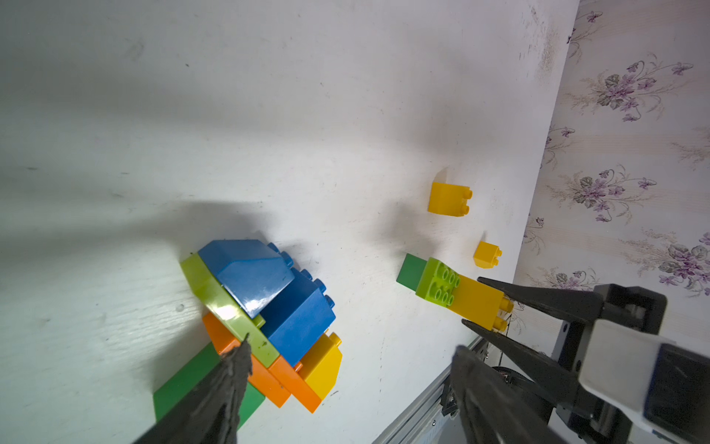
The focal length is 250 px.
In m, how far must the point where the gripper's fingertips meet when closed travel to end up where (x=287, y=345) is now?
0.065

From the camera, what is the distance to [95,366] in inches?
4.45

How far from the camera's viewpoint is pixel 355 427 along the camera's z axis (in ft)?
0.912

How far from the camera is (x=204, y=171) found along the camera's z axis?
12.5 centimetres

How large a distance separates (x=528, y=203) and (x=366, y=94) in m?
0.584

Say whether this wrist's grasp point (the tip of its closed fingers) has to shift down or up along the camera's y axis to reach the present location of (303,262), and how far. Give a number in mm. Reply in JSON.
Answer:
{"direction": "up", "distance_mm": 21}

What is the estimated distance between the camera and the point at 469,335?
499 mm

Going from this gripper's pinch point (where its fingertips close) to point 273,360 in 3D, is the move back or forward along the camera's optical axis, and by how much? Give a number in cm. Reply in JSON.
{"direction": "forward", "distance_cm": 4.5}

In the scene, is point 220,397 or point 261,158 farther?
point 261,158

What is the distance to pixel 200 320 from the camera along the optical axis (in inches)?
5.52

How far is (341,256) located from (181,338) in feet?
0.369

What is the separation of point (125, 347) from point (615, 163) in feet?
2.832

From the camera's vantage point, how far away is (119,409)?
0.123m

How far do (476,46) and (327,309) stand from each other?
0.308 metres

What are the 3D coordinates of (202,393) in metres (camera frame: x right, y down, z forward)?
(-0.042, 0.046, 0.071)

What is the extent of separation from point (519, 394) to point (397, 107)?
525 mm

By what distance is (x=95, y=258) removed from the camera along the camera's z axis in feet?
0.345

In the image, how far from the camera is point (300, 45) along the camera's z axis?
0.471ft

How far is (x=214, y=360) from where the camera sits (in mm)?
135

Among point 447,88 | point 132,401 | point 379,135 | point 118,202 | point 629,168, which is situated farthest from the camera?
point 629,168

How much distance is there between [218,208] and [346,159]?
0.092 metres

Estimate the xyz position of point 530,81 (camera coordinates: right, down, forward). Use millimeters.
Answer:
(311, -222, 428)

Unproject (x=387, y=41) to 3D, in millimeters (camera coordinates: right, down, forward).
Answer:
(28, -126, 188)

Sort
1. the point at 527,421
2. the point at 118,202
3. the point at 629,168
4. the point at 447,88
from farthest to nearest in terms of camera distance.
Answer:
the point at 629,168, the point at 447,88, the point at 118,202, the point at 527,421

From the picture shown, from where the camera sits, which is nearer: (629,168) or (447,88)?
(447,88)

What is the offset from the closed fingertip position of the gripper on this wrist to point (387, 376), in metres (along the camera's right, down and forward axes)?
(0.044, 0.128, 0.207)
